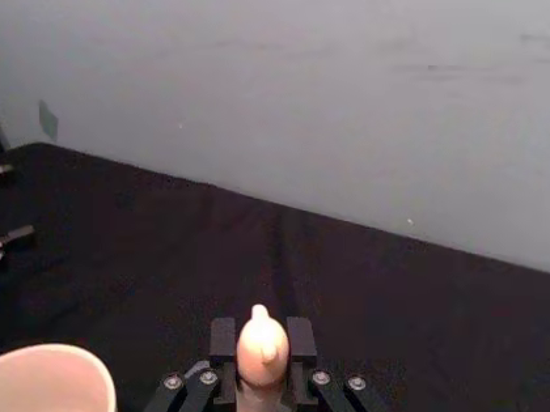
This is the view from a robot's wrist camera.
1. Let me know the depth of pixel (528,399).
13.0 in
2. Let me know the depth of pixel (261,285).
17.8 in
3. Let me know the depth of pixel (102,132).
28.8 in
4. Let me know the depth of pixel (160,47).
22.0 in
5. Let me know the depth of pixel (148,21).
21.6 in
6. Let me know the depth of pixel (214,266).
19.1 in
